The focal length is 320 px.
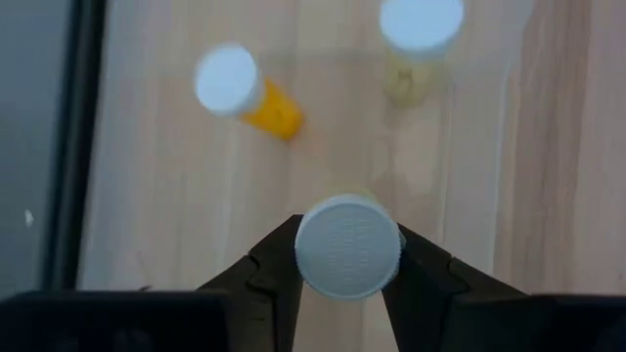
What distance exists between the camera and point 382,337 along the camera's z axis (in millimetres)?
171

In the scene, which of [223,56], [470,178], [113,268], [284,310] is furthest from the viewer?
[113,268]

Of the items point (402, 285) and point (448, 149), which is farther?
point (448, 149)

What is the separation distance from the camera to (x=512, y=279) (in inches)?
6.39

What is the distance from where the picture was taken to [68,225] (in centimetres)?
21.2

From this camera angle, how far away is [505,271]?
16.3 cm

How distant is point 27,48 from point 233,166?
7.92 inches

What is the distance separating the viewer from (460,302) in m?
0.056

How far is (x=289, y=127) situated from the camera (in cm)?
17.9

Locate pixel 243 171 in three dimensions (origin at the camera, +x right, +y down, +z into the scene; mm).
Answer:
(-45, -5, 200)

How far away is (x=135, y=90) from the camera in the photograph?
0.736 feet

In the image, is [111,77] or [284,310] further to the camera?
[111,77]

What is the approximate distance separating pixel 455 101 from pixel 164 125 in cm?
18.6

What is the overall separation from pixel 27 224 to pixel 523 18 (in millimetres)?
345

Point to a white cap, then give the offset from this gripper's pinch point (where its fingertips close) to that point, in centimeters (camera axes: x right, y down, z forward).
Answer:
[347,247], offset (-0.2, -0.2, -3.1)

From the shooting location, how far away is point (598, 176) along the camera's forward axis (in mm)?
159

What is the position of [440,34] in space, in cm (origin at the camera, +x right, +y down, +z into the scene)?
(4.3, -4.9, 10.8)

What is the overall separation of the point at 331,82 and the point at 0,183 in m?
0.259
